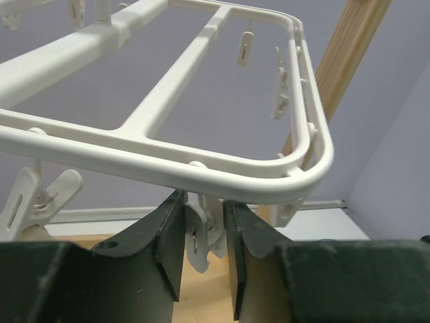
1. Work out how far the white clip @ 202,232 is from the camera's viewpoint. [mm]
137 millimetres
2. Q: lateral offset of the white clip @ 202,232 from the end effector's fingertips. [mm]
2 millimetres to the left
